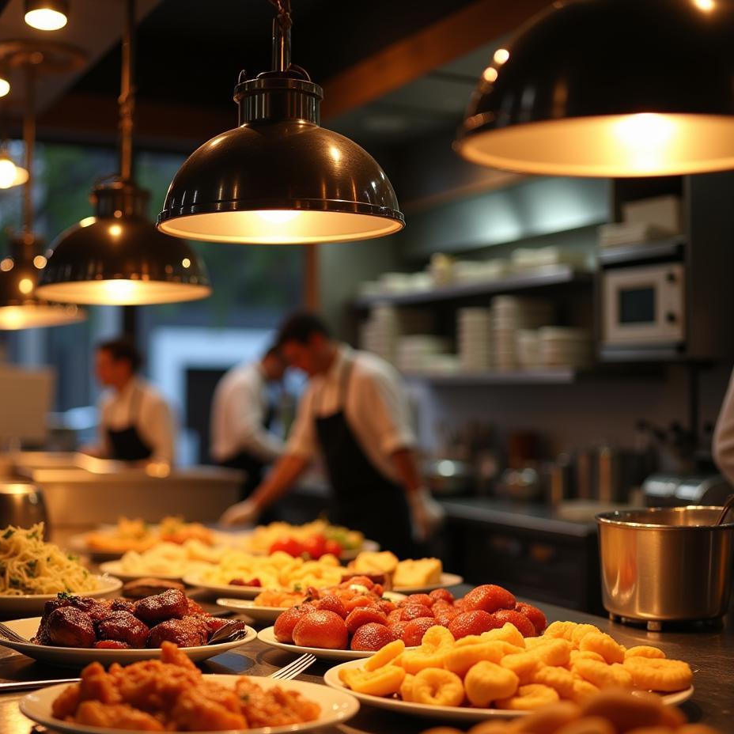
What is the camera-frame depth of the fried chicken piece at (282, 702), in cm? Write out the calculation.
Edge pixels: (233, 691), (320, 715)
True span parallel to the image plane ≈ 11.1 cm
Span in pixels = √((320 − 233)² + (715 − 691)²) = 90 px
Focal length ≈ 1100 px
Distance = focal length × true span / span in pixels = 1100 × 11.1 / 90 = 135.7 cm
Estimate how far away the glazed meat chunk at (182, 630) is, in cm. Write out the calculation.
Edge pixels: (148, 637), (208, 633)
True span parallel to the image plane ≈ 9.7 cm
Span in pixels = √((208 − 148)² + (637 − 633)²) = 60 px
Distance = focal length × true span / span in pixels = 1100 × 9.7 / 60 = 177.8 cm
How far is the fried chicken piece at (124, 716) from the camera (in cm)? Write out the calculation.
Edge pixels: (74, 717), (163, 727)
True span parallel to the image plane ≈ 10.7 cm
Span in pixels = √((163 − 74)² + (727 − 717)²) = 90 px
Distance = focal length × true span / span in pixels = 1100 × 10.7 / 90 = 130.8 cm
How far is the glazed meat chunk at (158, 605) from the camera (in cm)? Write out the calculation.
Edge pixels: (134, 613), (188, 600)
True span parallel to the image plane ≈ 9.5 cm
Span in pixels = √((188 − 134)² + (613 − 600)²) = 56 px
Distance = focal length × true span / span in pixels = 1100 × 9.5 / 56 = 186.6 cm
